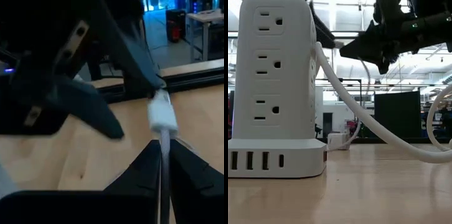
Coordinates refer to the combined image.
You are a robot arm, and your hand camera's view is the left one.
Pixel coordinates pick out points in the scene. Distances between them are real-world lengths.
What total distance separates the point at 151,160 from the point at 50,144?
41.3 centimetres

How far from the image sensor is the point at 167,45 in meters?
3.834

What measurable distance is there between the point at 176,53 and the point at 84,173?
3401 millimetres

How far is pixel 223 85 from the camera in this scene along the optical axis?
19.78 inches

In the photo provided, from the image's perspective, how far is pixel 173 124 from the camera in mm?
94

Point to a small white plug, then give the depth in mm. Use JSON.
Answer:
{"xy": [160, 113], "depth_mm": 99}

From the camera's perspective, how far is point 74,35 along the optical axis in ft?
0.477

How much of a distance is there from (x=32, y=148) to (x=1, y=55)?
0.230 metres

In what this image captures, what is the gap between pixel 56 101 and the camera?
0.466ft

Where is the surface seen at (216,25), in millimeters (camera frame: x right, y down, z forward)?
(1453, -1222, 2608)

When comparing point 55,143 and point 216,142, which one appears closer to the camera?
point 216,142

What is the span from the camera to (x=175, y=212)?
3.03 inches

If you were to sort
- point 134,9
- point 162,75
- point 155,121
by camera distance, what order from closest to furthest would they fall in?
1. point 155,121
2. point 134,9
3. point 162,75

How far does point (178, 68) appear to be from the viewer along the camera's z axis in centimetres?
65.1

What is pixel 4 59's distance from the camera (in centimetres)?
50.9

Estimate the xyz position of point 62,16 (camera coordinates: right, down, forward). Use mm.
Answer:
(-32, -64, 139)

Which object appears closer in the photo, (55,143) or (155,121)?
(155,121)

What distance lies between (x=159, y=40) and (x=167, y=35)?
0.223m
